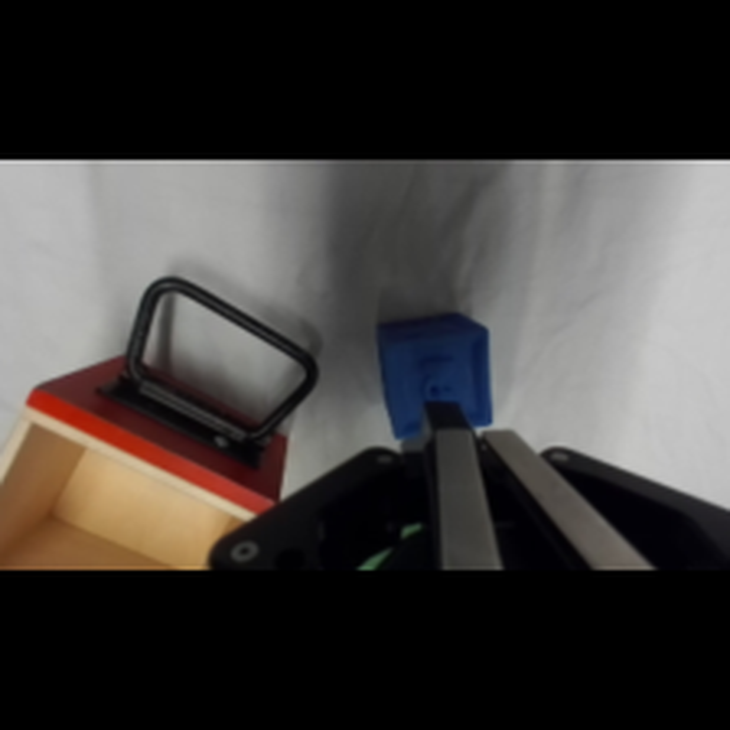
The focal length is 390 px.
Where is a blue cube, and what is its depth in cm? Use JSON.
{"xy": [435, 373], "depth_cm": 21.0}
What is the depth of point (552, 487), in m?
0.091
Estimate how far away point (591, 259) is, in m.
0.253
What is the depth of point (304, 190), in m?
0.230
